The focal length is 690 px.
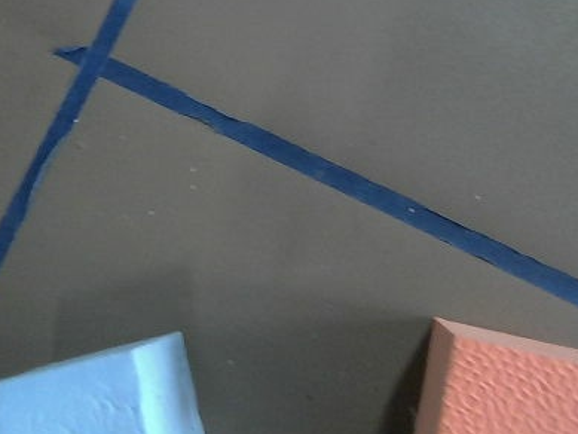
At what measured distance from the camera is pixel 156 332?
29.9 cm

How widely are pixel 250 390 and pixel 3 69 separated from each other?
18.2cm

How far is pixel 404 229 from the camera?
288 mm

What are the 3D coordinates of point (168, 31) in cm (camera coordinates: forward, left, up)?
(30.5, 5.4, 8.3)

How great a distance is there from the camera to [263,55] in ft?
0.981

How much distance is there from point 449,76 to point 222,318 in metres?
0.141

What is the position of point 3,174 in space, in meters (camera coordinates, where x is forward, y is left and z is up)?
(0.311, 0.128, 0.019)

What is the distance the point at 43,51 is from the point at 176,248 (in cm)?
11.0

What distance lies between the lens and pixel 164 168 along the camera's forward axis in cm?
30.2

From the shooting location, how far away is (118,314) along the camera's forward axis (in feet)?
0.988

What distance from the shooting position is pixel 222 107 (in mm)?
300

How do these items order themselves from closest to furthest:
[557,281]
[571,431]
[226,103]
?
[571,431]
[557,281]
[226,103]

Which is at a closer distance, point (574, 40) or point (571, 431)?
point (571, 431)

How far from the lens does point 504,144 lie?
0.285 m

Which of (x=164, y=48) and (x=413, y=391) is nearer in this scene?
(x=413, y=391)

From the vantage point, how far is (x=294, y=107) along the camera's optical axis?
296 mm

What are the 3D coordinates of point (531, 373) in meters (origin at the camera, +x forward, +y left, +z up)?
(0.221, -0.077, -0.050)

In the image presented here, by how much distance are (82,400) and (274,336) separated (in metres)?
0.085

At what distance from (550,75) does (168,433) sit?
0.207m

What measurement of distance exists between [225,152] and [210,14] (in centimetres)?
6.3

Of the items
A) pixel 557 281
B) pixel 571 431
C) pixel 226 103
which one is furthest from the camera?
pixel 226 103

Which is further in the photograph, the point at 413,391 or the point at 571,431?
the point at 413,391

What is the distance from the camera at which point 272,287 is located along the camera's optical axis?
0.294 meters
